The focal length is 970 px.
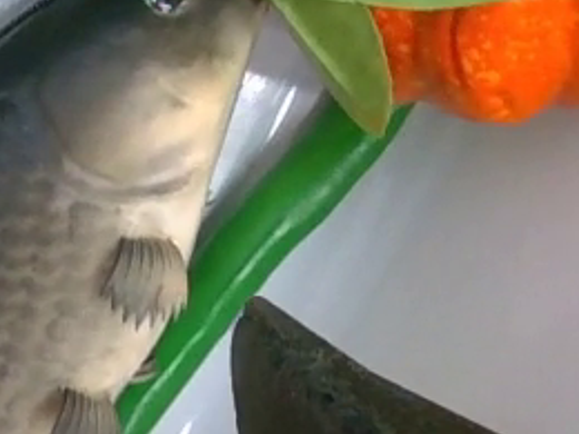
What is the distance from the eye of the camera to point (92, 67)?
167 mm

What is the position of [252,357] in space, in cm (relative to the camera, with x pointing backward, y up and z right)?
(-13.6, -1.9, -0.6)

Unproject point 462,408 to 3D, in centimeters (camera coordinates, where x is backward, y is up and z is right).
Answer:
(-18.9, -3.5, 3.0)

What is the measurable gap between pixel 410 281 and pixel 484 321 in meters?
0.023

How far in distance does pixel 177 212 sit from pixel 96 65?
0.104 feet

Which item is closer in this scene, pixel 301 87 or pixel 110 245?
pixel 110 245

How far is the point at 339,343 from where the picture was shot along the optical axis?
0.729 ft

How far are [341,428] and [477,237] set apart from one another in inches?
4.48

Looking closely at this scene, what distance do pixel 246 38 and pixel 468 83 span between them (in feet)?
0.131

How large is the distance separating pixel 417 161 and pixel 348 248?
2.4 cm

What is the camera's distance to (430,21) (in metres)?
0.158

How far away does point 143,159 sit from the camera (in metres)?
0.172

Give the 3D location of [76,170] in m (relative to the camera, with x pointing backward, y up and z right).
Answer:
(-0.168, 0.008, -0.038)

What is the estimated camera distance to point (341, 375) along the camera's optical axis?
4.47 inches

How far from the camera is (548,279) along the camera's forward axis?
18.7 centimetres

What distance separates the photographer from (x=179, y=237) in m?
0.183

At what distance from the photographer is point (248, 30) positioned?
17.9 centimetres

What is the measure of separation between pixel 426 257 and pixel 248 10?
6.8cm

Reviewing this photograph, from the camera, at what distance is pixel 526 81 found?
16.6 cm
